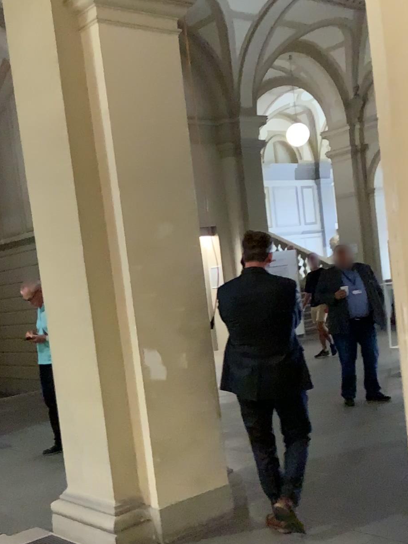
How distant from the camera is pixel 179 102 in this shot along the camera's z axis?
4.47 metres

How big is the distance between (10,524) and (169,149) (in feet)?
8.93

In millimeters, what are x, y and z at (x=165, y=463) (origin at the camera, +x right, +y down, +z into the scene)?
(-229, 1147, 4237)

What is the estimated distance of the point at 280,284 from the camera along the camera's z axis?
411 centimetres

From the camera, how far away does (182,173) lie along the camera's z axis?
176 inches

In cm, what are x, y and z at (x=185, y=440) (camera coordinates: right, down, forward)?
(-11, 103, 434)

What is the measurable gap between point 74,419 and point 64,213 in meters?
1.26

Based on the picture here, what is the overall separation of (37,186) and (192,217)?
97 cm

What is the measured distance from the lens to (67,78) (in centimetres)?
425

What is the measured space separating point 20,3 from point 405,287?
117 inches

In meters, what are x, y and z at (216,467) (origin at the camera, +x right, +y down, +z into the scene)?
(0.08, 1.23, 4.48)

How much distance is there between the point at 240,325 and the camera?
13.2ft

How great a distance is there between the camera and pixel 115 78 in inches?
166

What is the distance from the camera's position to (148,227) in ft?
14.1

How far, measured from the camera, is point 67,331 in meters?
4.32

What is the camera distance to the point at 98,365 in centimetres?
416
